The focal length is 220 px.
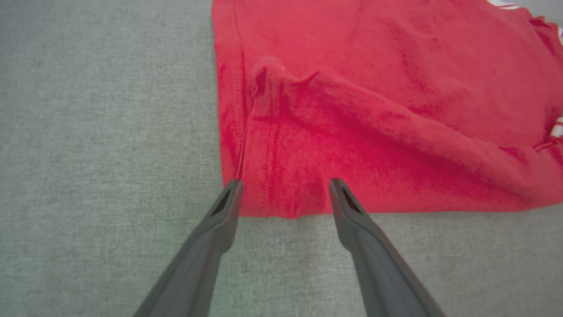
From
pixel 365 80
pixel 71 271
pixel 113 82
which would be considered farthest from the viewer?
pixel 365 80

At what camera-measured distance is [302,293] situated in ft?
0.351

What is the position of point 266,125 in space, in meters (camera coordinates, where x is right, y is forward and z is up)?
(-0.008, 0.131, 0.017)

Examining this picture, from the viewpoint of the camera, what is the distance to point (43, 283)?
0.093 m

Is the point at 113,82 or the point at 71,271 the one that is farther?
the point at 113,82

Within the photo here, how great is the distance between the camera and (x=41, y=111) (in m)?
0.117

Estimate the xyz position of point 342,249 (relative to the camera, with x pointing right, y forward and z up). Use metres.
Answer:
(0.034, 0.117, -0.051)

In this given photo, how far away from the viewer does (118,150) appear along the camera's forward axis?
0.378 feet

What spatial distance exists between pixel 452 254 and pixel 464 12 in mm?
234

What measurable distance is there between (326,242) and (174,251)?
0.076m

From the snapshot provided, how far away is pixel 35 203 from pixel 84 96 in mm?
63

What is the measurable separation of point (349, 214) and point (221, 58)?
0.122 meters

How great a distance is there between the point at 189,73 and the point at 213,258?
11.5cm

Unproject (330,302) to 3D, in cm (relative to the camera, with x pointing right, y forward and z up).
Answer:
(2.6, 10.8, -7.4)

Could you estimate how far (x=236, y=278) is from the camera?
10.4 cm

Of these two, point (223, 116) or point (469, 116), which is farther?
point (469, 116)

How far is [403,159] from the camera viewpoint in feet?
0.451

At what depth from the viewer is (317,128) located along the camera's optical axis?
0.136m

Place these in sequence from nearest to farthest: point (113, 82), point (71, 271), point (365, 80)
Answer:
point (71, 271) < point (113, 82) < point (365, 80)

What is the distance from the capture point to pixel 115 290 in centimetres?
9.6

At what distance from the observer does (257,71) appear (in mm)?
137

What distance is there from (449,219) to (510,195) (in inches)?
2.10

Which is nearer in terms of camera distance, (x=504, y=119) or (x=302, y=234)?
(x=302, y=234)
